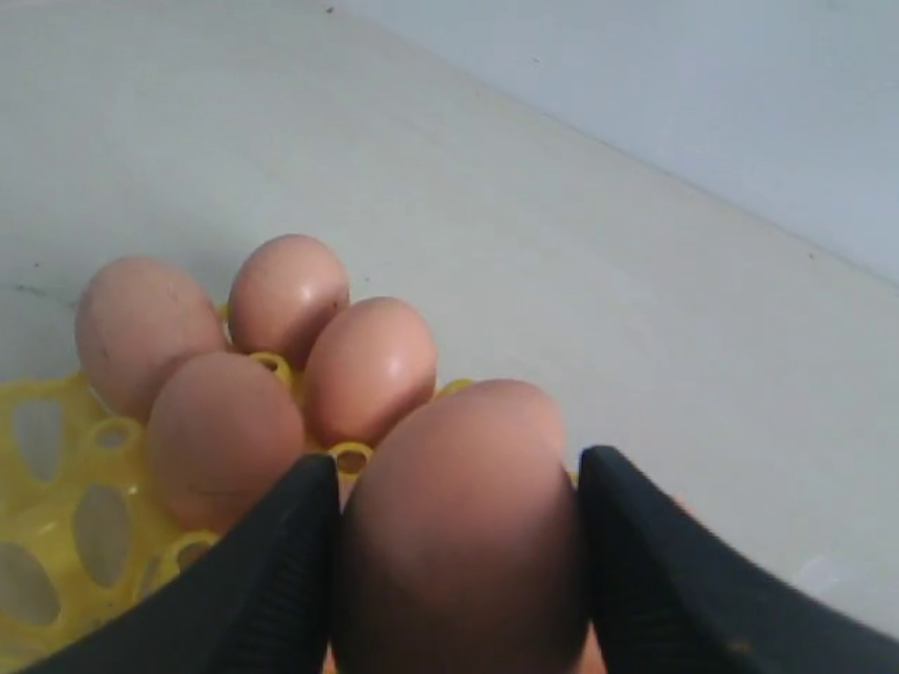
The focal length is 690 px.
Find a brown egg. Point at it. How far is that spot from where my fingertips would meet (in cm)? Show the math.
Where the fingertips would meet: pixel (456, 504), depth ≈ 12.0 cm
Brown egg: pixel (457, 541), depth ≈ 9.6 cm
Ahead = object depth - fingertip depth = 9.6 - 12.0 = -2.4 cm
Right of the fingertips ≈ 0.0 cm
Down from the fingertips ≈ -0.2 cm
Straight-line distance = √(ahead² + right² + down²) = √((-2.4)² + 0.0² + (-0.2)²) = 2.4 cm
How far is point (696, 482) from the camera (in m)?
0.270
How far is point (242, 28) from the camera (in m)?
0.564
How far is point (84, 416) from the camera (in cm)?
22.4
